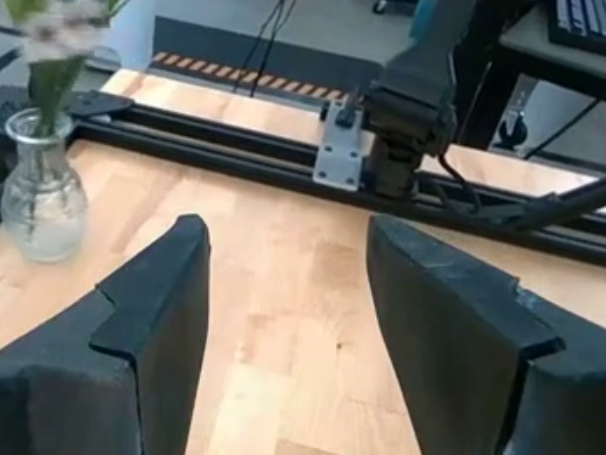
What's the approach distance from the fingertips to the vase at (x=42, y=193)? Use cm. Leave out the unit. 32.2
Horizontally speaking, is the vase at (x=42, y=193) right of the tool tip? no
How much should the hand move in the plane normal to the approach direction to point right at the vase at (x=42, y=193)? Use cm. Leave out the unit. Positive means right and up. (-17.0, -13.1)
